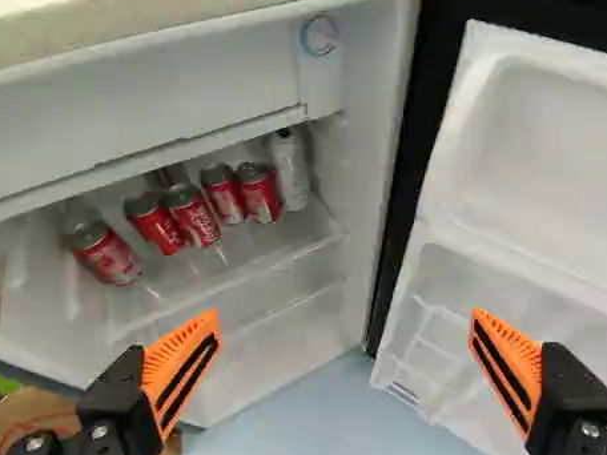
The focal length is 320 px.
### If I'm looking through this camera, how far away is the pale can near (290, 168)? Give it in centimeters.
52.7

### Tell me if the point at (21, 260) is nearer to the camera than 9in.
Nope.

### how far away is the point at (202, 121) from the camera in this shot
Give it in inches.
12.9

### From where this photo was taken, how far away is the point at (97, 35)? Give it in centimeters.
18.0

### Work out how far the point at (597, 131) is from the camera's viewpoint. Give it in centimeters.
18.5

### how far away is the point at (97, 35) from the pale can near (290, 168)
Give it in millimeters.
358

